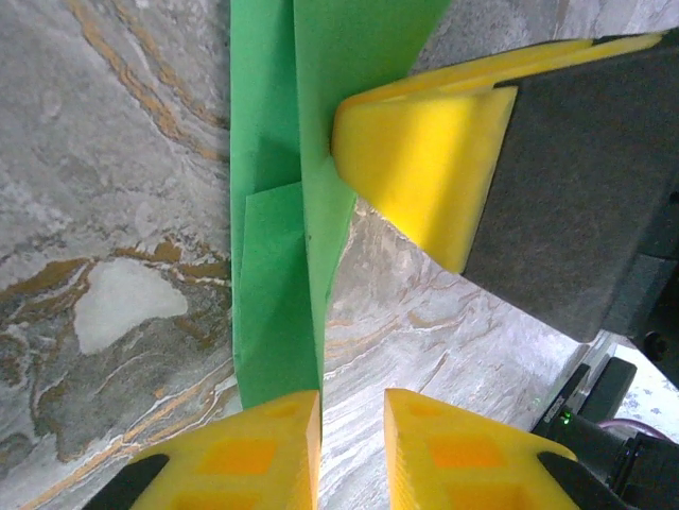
tool-frame move to the green paper sheet at column 305, row 53 (centimeters)	left 1.0, then up 7.2, then forward 2.9
